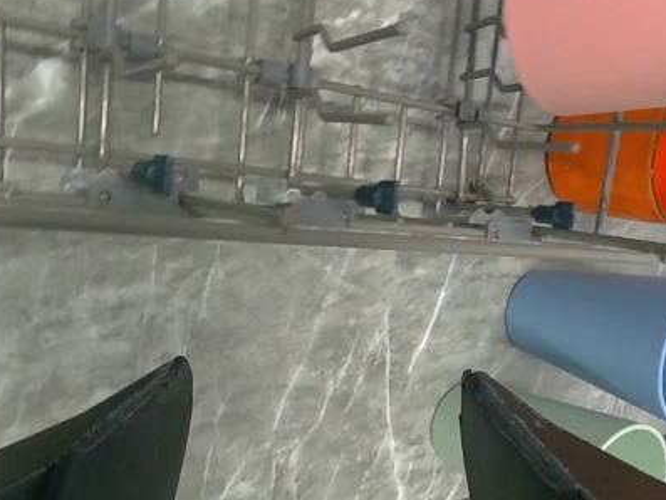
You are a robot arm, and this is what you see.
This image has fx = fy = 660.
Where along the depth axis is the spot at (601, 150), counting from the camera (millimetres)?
419 mm
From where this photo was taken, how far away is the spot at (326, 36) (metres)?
0.355 m
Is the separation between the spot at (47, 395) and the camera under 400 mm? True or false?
true
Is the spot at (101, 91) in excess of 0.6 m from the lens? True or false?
false
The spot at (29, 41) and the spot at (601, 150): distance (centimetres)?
32.8 cm
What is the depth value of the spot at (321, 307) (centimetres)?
37.7 cm
